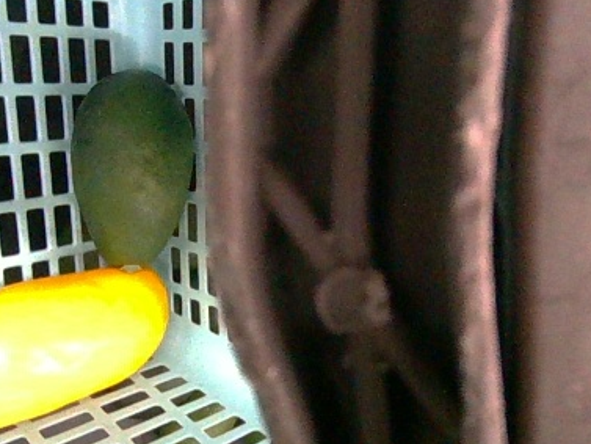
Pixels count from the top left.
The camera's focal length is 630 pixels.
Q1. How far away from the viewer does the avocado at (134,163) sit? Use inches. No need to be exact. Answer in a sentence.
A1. From the viewpoint of this photo, the avocado at (134,163) is 11 inches away.

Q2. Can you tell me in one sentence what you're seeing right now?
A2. I see a dark green, oval fruit and a bright yellow one in a pale, slotted plastic basket, with a large dark brownish structure close to the camera blocking much of the view.

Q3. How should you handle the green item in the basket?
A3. Grip it gently around its middle so it doesn't bruise or slip.

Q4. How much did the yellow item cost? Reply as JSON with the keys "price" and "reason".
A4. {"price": null, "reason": "I can't tell the price from the image, as no price tag or label is visible."}

